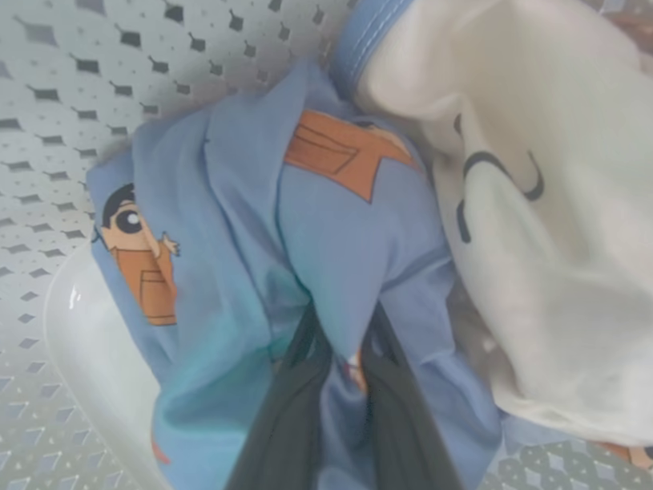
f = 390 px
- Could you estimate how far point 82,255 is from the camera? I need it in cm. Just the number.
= 14.4
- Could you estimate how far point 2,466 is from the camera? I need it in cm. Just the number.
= 13.6
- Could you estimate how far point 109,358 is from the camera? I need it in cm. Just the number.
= 18.3
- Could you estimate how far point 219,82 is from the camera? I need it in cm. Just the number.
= 11.4
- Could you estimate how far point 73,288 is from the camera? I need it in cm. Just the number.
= 15.4
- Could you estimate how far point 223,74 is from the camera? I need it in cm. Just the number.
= 11.4
